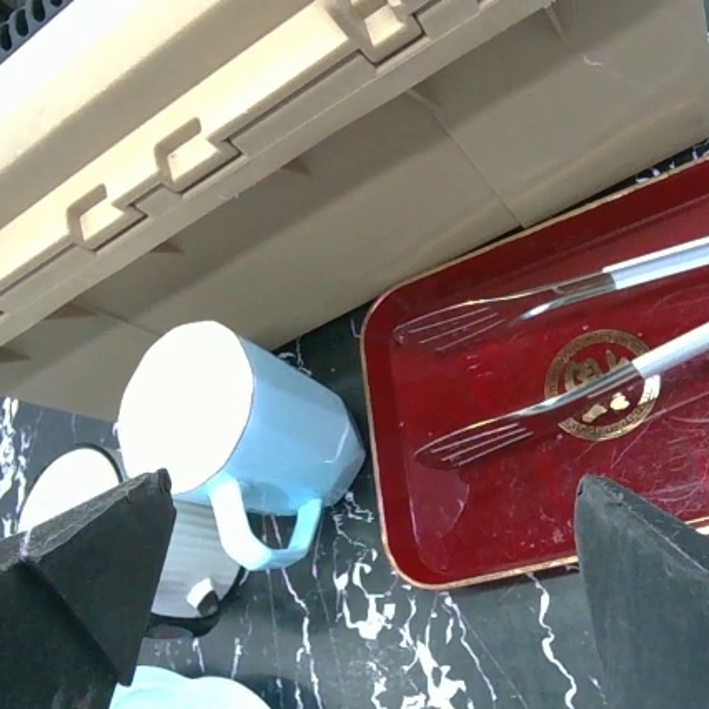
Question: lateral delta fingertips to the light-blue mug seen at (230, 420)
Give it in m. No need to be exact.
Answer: 0.07 metres left.

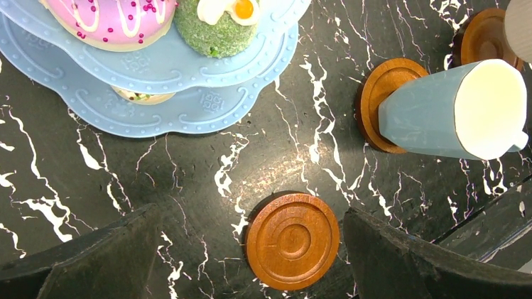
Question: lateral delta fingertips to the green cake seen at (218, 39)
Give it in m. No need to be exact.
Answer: 0.02 metres left.

